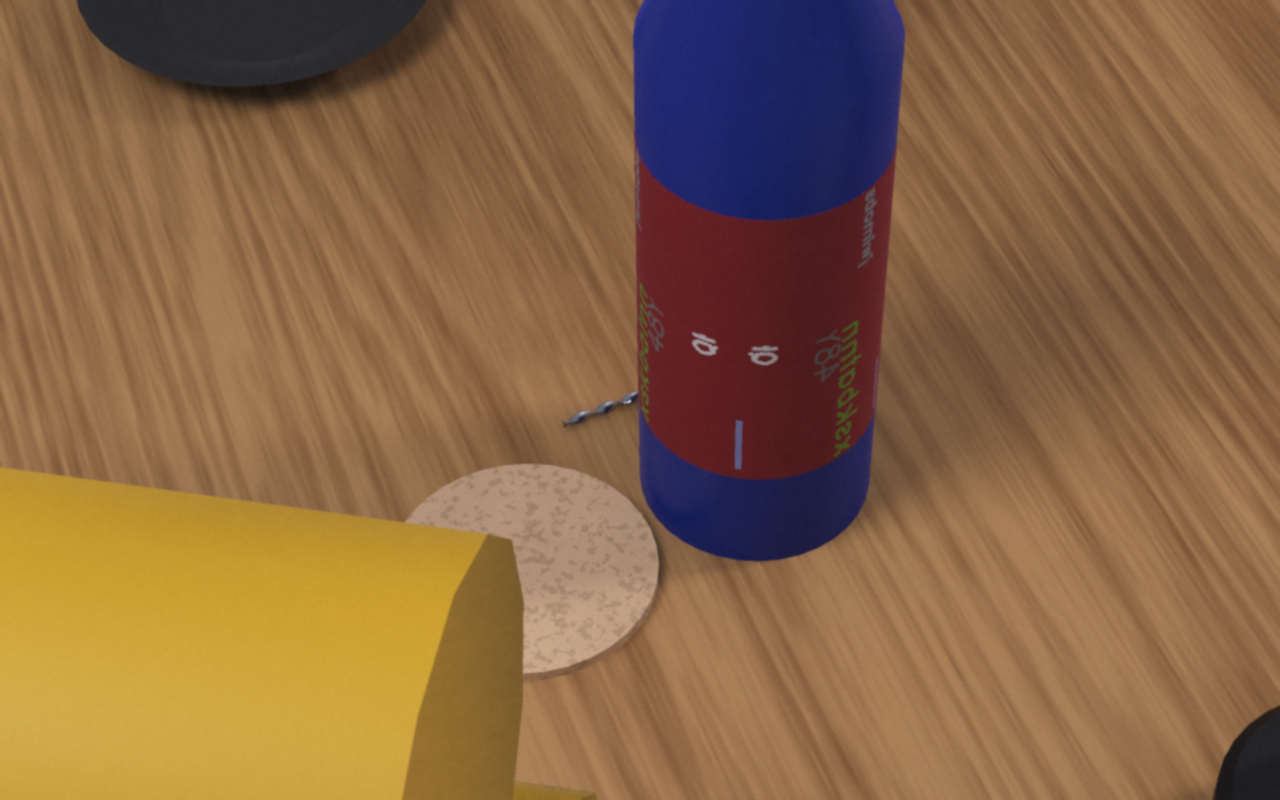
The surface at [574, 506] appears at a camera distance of 0.87m.
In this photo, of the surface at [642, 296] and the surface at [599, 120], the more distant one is the surface at [599, 120].
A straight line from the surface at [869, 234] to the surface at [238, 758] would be 0.40m long.
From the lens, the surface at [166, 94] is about 1.02m away.
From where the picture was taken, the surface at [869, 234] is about 0.77m away.
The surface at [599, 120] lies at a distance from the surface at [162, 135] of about 0.16m.
